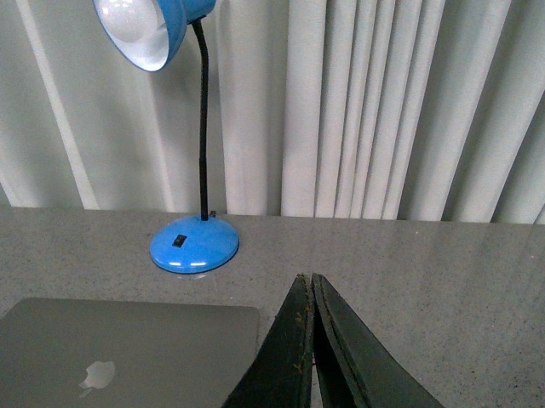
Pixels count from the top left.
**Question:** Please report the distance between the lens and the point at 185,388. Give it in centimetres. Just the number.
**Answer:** 33.5

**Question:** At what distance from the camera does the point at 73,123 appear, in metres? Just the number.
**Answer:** 0.553

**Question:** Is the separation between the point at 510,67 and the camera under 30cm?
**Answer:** no

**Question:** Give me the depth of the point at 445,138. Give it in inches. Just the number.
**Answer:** 21.7

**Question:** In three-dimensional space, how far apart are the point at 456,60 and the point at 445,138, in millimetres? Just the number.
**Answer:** 119

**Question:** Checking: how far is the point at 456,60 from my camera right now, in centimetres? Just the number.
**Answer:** 49.6

